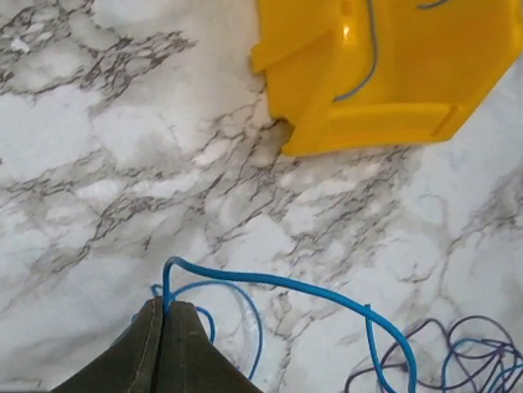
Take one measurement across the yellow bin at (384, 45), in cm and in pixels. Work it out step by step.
Actual size: about 13.8 cm
Edges: (253, 52), (521, 52)
Size in the image = 521 - 253 = 268 px
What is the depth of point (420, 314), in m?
0.316
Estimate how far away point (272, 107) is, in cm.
27.5
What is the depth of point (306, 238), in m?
0.285
